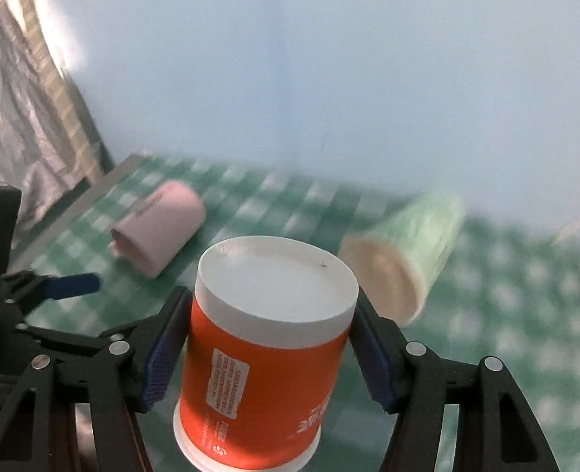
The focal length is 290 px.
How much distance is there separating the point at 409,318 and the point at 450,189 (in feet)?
0.638

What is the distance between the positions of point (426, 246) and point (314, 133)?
0.215 metres

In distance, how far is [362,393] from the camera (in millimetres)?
197

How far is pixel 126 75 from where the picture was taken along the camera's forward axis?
0.388 meters

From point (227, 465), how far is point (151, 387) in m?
0.075

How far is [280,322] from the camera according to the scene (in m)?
0.082

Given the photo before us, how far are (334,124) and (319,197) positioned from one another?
9.5 centimetres

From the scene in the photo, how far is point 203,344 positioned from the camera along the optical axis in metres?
0.092

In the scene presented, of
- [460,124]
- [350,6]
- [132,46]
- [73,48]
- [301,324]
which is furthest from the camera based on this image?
[73,48]

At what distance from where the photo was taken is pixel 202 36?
0.973ft

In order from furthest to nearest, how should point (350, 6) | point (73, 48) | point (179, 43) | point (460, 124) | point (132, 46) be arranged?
point (73, 48) → point (132, 46) → point (179, 43) → point (460, 124) → point (350, 6)

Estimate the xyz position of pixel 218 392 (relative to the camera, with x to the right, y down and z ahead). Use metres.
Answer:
(-0.024, 0.057, 0.090)

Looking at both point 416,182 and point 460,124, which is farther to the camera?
point 416,182

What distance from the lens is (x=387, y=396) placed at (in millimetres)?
69

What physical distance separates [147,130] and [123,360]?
1.694 feet

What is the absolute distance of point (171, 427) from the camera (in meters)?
0.181

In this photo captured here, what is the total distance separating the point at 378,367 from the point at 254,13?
13.73 inches

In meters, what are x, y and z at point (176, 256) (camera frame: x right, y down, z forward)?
(-0.132, 0.025, 0.315)

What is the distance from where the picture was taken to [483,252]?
27.5 centimetres

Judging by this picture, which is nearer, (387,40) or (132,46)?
(387,40)

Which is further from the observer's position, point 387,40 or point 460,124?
point 460,124

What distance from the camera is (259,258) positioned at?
4.49 inches

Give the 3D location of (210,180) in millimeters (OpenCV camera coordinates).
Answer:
(-119, -83, 416)
